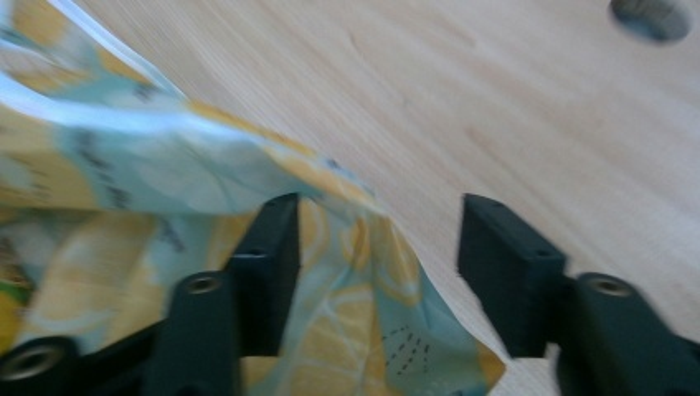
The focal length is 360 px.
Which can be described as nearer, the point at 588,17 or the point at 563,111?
the point at 563,111

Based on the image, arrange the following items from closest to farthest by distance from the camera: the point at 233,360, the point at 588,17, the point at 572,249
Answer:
1. the point at 233,360
2. the point at 572,249
3. the point at 588,17

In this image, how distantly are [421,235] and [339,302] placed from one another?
56 millimetres

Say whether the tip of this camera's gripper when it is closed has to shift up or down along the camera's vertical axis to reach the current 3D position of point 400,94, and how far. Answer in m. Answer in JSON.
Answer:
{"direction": "up", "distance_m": 0.063}

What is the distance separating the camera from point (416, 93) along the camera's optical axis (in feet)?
0.652

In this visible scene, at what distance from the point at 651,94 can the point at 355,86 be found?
16.8cm

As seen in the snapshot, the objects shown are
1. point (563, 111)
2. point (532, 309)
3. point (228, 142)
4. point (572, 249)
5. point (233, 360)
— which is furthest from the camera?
point (563, 111)

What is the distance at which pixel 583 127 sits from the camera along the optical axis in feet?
0.628

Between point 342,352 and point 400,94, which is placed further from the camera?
point 400,94

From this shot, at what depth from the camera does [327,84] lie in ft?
0.655

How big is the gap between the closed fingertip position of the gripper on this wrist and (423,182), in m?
0.071

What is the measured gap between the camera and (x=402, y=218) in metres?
0.168

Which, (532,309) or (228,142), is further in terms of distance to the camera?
(228,142)

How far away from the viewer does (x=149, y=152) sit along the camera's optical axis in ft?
0.346

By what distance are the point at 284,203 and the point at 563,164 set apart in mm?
152

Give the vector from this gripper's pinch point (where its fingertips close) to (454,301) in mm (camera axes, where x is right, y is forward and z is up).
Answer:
(36, 40, -38)

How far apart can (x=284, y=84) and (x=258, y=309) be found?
15.4 cm

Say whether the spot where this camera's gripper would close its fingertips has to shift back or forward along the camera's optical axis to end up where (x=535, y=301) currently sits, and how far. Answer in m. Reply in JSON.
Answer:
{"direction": "back", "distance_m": 0.042}

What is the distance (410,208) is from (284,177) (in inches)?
3.03

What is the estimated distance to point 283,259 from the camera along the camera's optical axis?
0.081 meters

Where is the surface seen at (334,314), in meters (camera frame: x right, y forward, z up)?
(-0.005, 0.126, -0.041)

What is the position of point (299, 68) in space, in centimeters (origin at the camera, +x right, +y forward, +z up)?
(-2.8, 20.5, 7.4)

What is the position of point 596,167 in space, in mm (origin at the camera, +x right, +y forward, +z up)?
(126, 182, 15)

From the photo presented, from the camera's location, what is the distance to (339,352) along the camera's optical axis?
12.1 cm

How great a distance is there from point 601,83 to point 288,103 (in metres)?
0.179

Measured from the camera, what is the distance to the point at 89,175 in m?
0.109

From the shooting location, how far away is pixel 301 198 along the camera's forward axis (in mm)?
115
